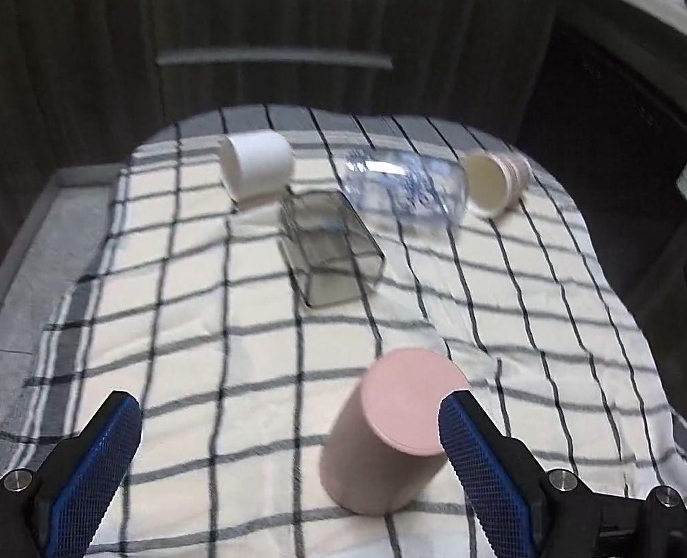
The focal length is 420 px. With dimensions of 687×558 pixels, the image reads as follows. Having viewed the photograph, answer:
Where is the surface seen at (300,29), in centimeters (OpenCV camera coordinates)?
(-8.7, -60.1, 86.9)

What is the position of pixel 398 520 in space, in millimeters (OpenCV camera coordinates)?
(41, 159, 242)

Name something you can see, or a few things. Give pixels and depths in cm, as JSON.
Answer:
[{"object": "white cup", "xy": [257, 163], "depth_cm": 39.2}, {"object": "patterned paper cup", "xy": [492, 180], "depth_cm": 43.8}, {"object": "grey square cup", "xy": [328, 248], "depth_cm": 37.1}, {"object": "pink cup", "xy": [388, 432], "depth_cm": 17.5}, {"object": "checked cloth", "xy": [226, 364], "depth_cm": 30.3}]

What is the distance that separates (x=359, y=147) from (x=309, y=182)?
10.7 cm

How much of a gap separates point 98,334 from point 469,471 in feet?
1.025

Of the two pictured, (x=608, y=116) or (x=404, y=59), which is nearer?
(x=608, y=116)

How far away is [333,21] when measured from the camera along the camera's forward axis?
0.863 metres

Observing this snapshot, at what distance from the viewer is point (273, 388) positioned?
0.297 meters

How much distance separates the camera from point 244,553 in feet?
0.700

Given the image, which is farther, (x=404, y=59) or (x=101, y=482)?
(x=404, y=59)

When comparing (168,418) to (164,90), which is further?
(164,90)

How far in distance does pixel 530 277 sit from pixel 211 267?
0.326 metres

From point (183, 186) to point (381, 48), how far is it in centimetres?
73.7

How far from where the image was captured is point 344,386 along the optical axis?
0.306 metres

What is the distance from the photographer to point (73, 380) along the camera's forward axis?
26.8 cm

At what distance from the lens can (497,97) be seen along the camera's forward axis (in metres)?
1.038

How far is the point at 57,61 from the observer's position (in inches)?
31.22

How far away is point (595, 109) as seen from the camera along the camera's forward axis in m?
0.752
